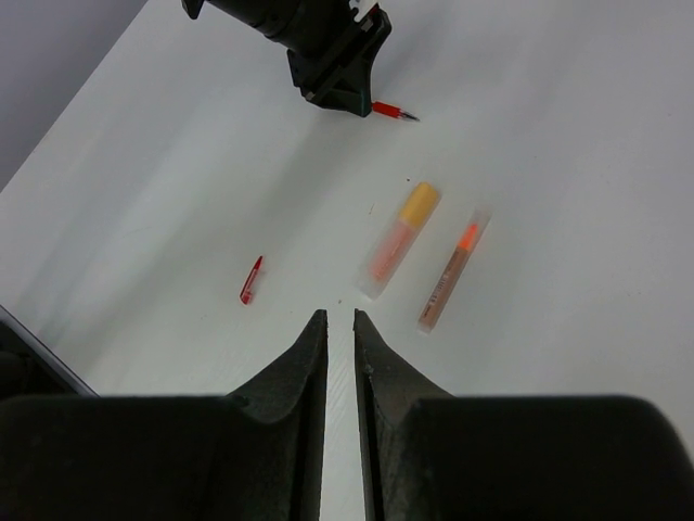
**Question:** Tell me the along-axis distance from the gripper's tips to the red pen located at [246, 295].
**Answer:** Looks like 16.9 cm.

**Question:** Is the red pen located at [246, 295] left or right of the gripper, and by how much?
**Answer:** Close to 9.5 cm left.

